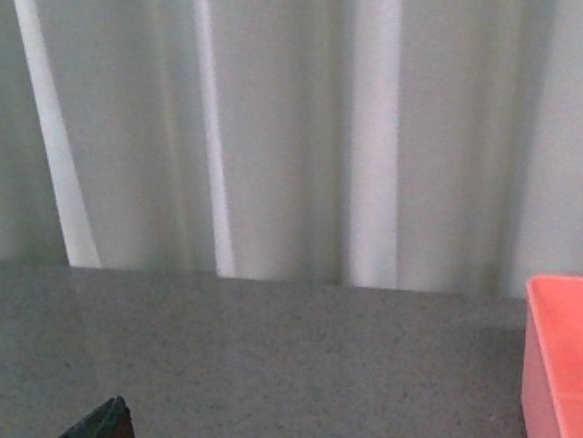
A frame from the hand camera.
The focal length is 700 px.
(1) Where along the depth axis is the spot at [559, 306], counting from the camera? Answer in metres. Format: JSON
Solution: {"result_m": 0.493}
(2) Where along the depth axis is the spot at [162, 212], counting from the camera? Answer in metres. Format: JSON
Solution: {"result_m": 0.729}
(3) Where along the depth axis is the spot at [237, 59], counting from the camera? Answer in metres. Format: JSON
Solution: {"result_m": 0.610}
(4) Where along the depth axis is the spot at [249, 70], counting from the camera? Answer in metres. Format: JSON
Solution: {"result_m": 0.617}
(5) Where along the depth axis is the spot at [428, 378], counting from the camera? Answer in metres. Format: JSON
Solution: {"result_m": 0.541}
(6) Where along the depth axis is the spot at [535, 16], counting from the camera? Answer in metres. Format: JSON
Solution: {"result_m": 0.562}
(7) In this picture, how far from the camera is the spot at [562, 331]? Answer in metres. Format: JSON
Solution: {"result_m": 0.499}
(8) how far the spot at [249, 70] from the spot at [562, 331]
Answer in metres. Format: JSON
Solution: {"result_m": 0.340}
